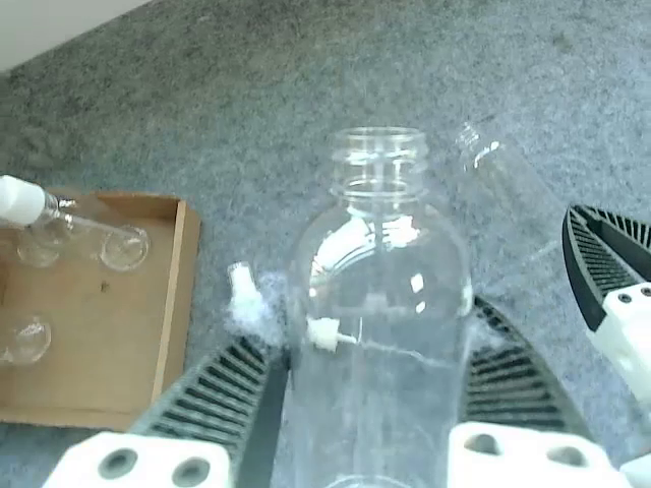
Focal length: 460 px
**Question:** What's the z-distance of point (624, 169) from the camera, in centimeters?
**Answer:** 34.6

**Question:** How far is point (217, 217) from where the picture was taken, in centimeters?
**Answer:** 35.4

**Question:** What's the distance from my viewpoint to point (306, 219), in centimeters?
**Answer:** 34.8

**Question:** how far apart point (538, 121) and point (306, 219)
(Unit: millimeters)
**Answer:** 196

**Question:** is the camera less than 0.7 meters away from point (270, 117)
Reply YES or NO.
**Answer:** YES

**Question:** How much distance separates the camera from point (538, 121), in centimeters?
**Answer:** 35.9

